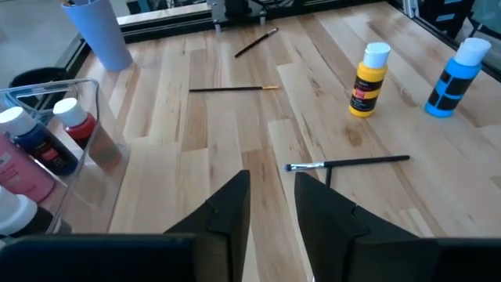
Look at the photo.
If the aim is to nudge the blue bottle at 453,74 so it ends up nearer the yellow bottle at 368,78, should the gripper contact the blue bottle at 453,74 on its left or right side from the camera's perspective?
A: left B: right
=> B
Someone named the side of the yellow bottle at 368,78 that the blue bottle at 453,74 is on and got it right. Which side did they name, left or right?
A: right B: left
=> A
